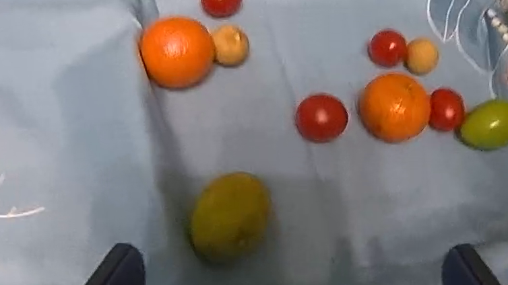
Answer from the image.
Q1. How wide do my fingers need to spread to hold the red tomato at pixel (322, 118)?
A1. Best guess: 0.030m.

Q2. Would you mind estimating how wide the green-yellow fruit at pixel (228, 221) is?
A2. About 0.033m across.

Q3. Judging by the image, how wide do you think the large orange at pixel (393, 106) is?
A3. The large orange at pixel (393, 106): about 0.041m.

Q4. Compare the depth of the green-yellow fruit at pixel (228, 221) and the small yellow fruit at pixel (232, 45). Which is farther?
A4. the small yellow fruit

